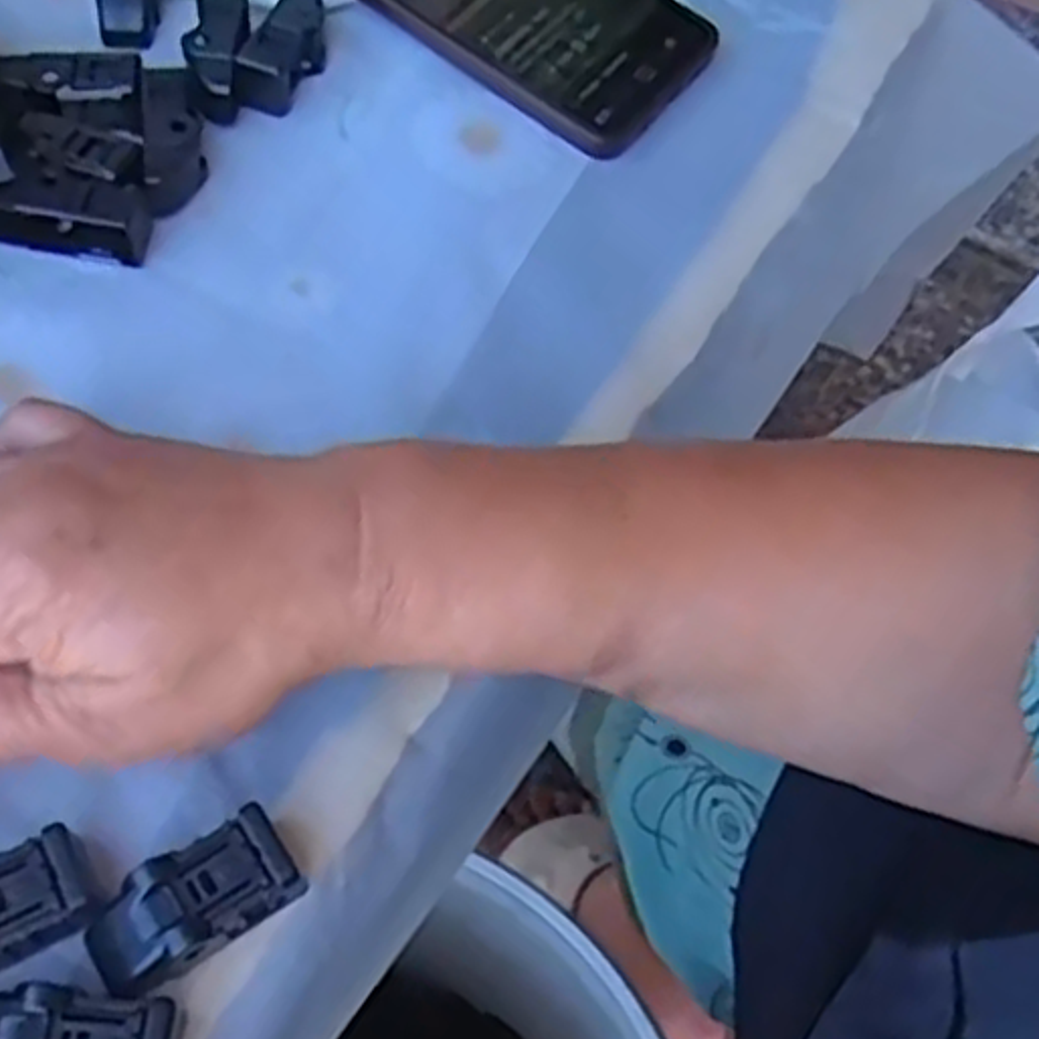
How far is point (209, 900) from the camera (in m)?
0.28
